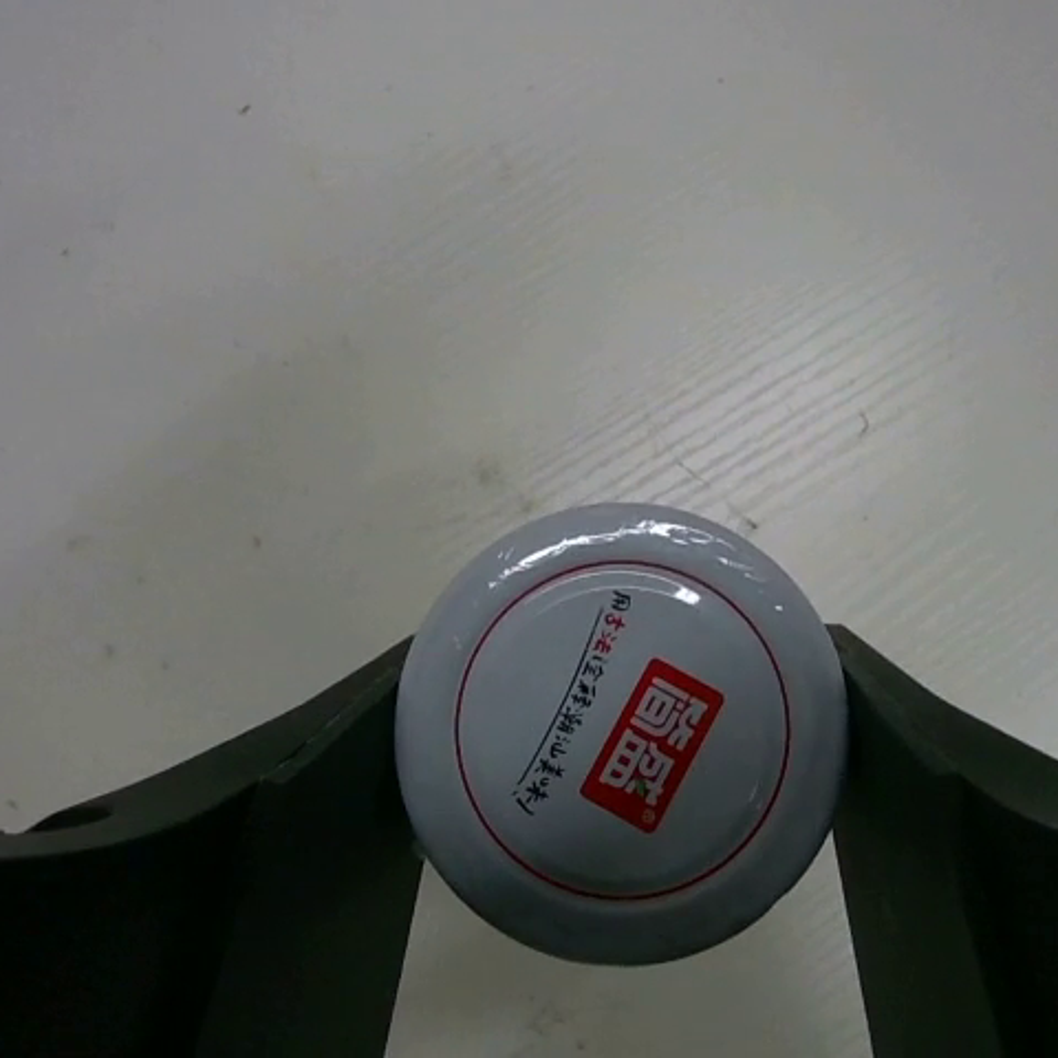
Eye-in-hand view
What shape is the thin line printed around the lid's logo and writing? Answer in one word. Circle
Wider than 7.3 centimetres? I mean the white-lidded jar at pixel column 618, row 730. no
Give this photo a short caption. Lidded container between gripper jaws
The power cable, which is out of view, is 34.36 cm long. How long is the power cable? The power cable is 34.36 cm long.
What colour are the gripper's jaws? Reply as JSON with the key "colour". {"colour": "black"}
